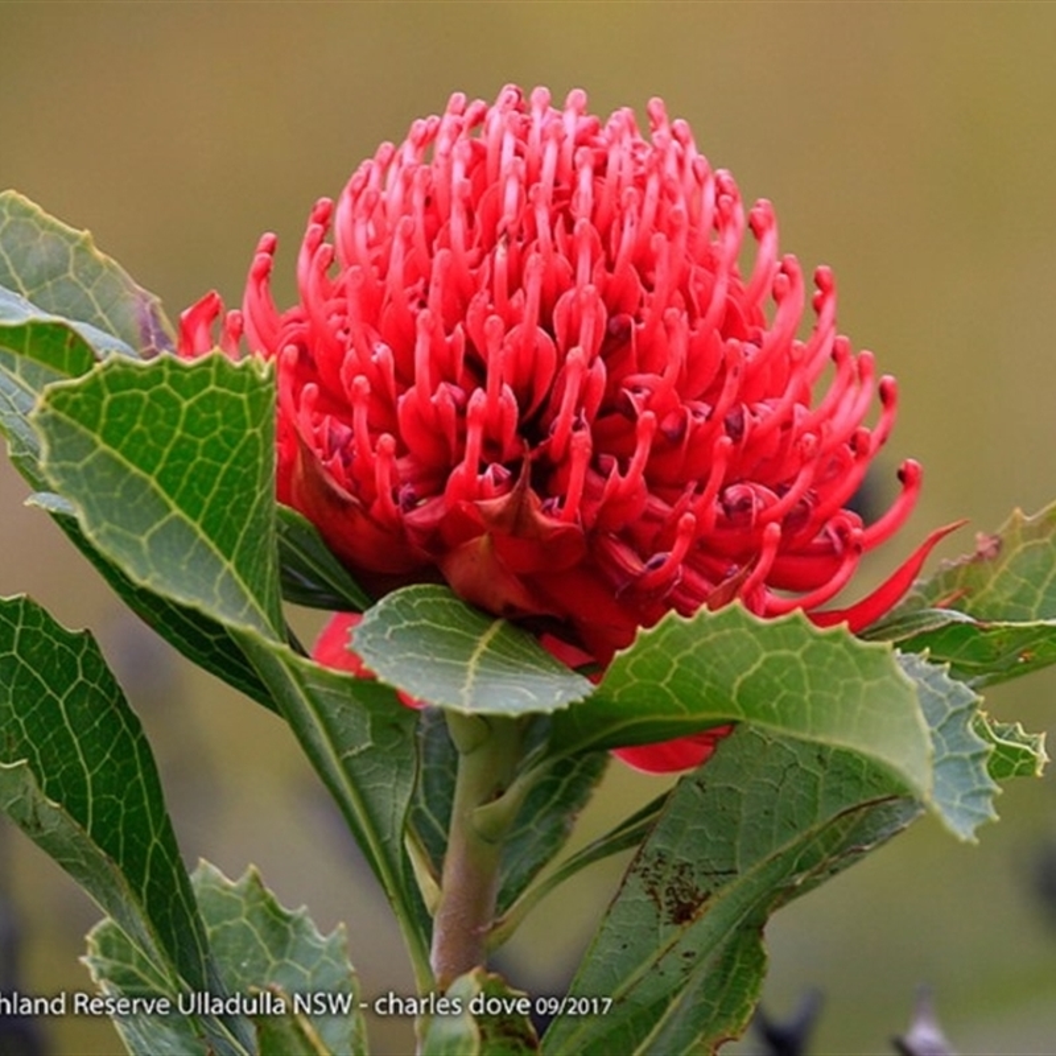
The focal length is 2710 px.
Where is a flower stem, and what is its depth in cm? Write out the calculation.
Location: (474, 841)
Endpoints: (442, 989), (490, 717)
Size in pixels = √((490 - 442)² + (989 - 717)²) = 276 px
True size ≈ 4.1 cm
Depth = focal length × true size / size in pixels = 2710 × 4.1 / 276 = 40.3 cm
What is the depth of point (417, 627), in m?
0.36
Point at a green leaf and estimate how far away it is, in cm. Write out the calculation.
Location: (219, 568)
Endpoints: (103, 367), (425, 974)
Size in pixels = √((425 - 103)² + (974 - 367)²) = 687 px
True size ≈ 8.9 cm
Depth = focal length × true size / size in pixels = 2710 × 8.9 / 687 = 35.1 cm
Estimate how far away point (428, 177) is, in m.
0.40
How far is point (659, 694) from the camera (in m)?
0.36
